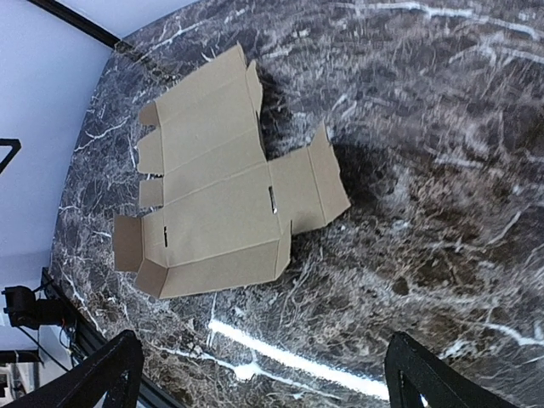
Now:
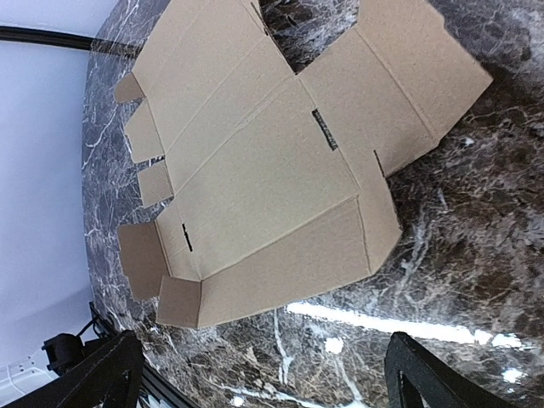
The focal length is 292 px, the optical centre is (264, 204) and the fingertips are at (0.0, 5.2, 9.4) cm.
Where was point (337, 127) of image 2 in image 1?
[279, 200]
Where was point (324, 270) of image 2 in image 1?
[250, 273]
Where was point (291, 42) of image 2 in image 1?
[271, 140]
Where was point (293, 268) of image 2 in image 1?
[234, 269]
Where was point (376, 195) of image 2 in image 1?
[286, 242]
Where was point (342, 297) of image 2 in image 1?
[258, 293]
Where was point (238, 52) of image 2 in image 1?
[236, 130]
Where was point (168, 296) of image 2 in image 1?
[145, 272]
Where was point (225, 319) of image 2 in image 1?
[182, 293]
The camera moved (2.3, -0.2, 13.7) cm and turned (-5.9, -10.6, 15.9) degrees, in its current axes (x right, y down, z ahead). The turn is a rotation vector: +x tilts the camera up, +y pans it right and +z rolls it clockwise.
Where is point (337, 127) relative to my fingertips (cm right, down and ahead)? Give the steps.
Same point in image 1: (279, 200)
Lens distortion: too large to triangulate
Depth ≈ 16.7 cm
Right of the camera ≈ 4.4 cm
Down from the camera ≈ -4.6 cm
Offset = (right, down, depth) − fingertips = (4.4, -4.6, 16.7) − (0.0, 5.2, 9.4) = (4.4, -9.8, 7.3) cm
Would the fingertips close on that exact spot? no
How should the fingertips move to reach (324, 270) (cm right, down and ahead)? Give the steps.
Same point in image 1: (250, 273)
Lens distortion: small
With the camera's turn undone = (250, 273) rotated by (5.9, 10.6, -15.9) degrees = (319, 237)
Disparity in y = 237 − 270 = -33 px
Pixels from centre = 237 − 204 = 33 px
Depth = (focal length × move down − pixels from centre × move ahead) / disparity = (292 × (-0.2) − 33 × 13.7) / (-33) = (-58.4 − 452.1) / (-33) = -510.5 / (-33) = 15.5 cm
Right of the camera ≈ 3.3 cm
Down from the camera ≈ 3.6 cm
Offset = (right, down, depth) − fingertips = (3.3, 3.6, 15.5) − (0.0, 5.2, 9.4) = (3.3, -1.6, 6.1) cm
Would the fingertips close on that exact spot? no
